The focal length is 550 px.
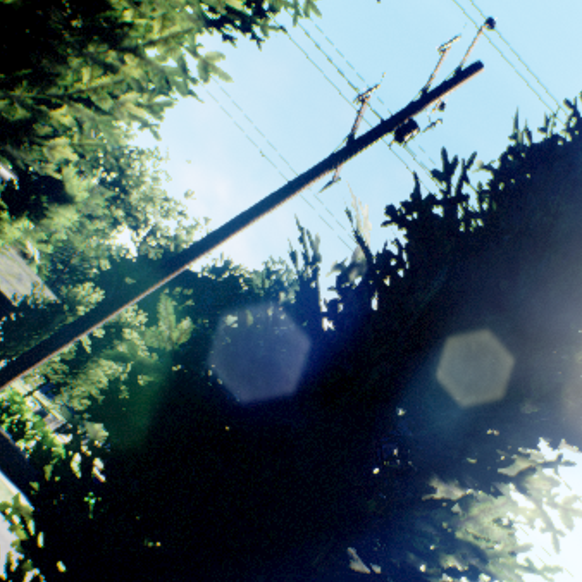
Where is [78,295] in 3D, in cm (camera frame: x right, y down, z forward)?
(-836, 32, 2409)

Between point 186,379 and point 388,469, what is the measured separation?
1.92 metres

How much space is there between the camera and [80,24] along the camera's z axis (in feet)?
19.1

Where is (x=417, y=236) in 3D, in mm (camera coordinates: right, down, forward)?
(1229, -516, 5280)

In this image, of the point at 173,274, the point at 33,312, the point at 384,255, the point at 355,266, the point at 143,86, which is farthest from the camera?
the point at 33,312

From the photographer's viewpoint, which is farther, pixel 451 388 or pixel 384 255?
pixel 384 255

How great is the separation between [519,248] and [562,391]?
122cm

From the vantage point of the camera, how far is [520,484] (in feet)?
11.8

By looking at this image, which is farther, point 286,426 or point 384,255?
point 384,255

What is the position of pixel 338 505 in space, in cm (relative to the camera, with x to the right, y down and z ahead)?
(26, 119, 293)

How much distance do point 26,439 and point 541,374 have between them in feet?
69.4

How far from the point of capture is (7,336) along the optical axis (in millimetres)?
21999

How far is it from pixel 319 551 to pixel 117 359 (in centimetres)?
259

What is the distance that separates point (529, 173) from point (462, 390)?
2.36 metres

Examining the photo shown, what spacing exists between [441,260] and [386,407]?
142 cm

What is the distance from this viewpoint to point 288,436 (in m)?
4.48

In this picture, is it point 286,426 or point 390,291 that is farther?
point 286,426

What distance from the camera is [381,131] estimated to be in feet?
29.0

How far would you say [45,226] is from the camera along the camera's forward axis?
2712cm

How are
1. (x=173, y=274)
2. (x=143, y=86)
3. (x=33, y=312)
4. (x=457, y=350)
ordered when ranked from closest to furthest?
(x=457, y=350) → (x=143, y=86) → (x=173, y=274) → (x=33, y=312)

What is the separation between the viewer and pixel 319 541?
3290mm

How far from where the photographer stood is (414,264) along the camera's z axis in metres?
4.70

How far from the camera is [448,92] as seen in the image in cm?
940
